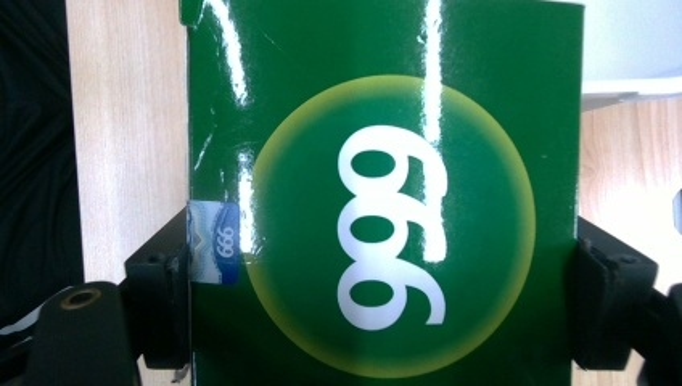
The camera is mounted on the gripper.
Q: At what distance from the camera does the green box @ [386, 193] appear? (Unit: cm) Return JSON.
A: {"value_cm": 7.0}
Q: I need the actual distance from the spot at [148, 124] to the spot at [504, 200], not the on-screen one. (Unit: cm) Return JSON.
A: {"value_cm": 26.4}
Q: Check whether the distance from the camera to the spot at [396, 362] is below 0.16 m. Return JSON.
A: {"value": true}
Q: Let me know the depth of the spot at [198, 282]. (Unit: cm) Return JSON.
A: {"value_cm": 7.1}
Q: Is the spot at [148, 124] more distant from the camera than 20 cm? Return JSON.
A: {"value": true}
